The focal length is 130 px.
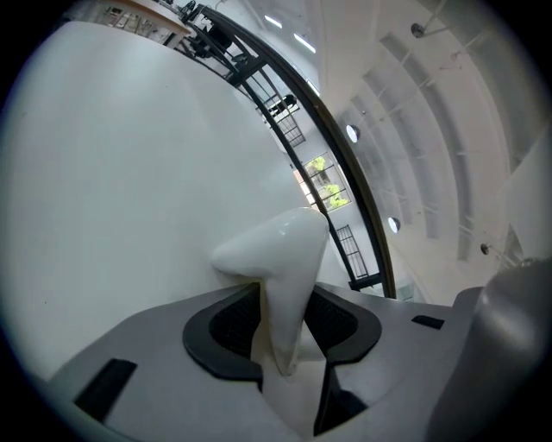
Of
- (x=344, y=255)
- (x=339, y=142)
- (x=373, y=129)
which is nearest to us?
(x=339, y=142)

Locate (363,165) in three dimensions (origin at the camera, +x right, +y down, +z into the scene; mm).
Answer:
(4272, -2767, 5607)

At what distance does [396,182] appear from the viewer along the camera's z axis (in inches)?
154.84

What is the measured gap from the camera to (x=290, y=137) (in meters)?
5.676

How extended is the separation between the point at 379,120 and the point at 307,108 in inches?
192.40

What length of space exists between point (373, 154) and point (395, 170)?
4.259ft

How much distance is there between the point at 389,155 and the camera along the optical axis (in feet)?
11.799

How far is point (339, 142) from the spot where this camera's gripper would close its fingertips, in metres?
0.612

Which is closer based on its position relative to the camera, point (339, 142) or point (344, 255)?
point (339, 142)

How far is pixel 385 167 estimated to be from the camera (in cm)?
416.4

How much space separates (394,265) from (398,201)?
103.34 inches

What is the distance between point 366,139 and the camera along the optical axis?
427.3 centimetres

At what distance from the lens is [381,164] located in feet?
14.088

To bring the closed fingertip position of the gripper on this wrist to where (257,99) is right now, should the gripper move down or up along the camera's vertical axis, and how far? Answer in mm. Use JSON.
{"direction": "up", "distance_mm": 682}

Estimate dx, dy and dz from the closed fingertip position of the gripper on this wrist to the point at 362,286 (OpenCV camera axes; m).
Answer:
(0.539, 0.377, 0.601)

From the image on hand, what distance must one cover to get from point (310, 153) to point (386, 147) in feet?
11.508

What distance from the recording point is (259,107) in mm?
549

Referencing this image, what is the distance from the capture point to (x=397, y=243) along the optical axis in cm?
399.1

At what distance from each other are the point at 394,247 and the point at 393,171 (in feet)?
9.513

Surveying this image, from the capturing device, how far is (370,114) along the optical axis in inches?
125.60

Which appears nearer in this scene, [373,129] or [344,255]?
[344,255]

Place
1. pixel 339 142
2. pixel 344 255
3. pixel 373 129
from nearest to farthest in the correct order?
pixel 339 142 → pixel 344 255 → pixel 373 129

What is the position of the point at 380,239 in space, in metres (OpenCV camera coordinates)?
(0.523, 0.099, 0.564)

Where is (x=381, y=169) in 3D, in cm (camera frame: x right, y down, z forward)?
(436.6, -214.8, 448.1)

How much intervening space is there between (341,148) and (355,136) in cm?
372.1
